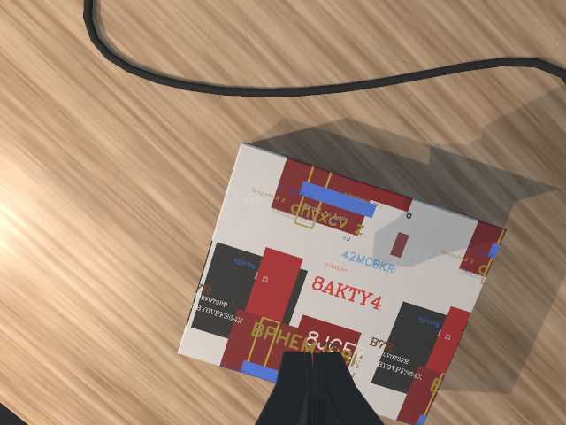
What's the camera depth reading for the spot at pixel [423, 399] (millimetres)? Digits only.
Answer:
212
Does the box @ [338, 280] or the spot at pixel [126, 306] sit farther from the camera?
Answer:
spot at pixel [126, 306]
Next, the distance between the spot at pixel [250, 403] and the spot at pixel [126, 306]. (Unit: millimetres) Digits only.
Answer:
102
How far away from the viewer does the spot at pixel [16, 164] sit (millimetres)? Digits only.
Answer:
233
What's the range from the camera to the spot at pixel [302, 203] (millimetres)? Digits only.
Answer:
196
